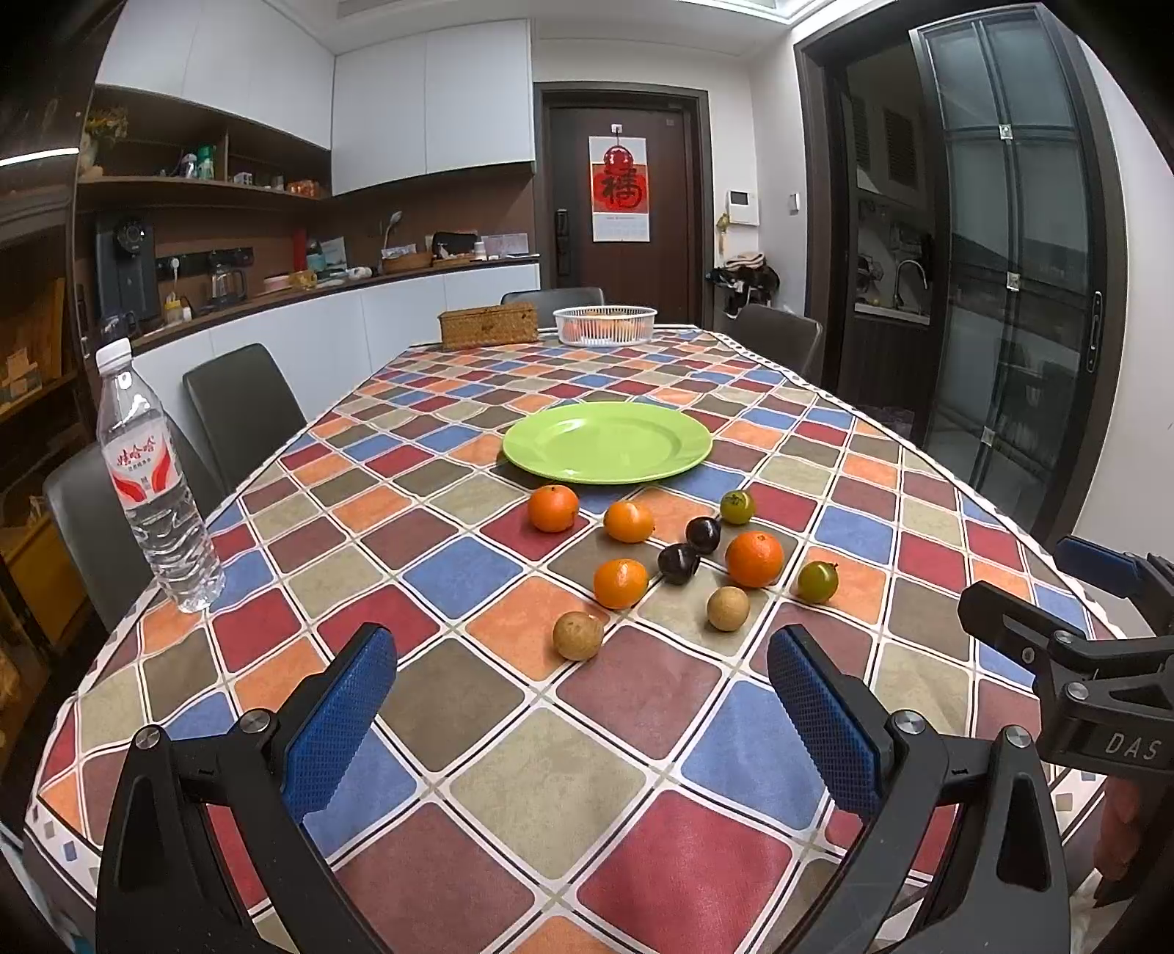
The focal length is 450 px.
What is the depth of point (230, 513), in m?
0.402
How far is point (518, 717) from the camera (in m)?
0.208
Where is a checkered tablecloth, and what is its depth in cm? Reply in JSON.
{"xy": [514, 793], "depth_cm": 17.0}
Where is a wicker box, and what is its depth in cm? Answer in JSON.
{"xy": [489, 327], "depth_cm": 107.9}
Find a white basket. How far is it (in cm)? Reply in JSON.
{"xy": [604, 325], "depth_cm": 101.0}
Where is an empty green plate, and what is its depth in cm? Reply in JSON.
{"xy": [607, 442], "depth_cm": 49.4}
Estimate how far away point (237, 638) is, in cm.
24.1
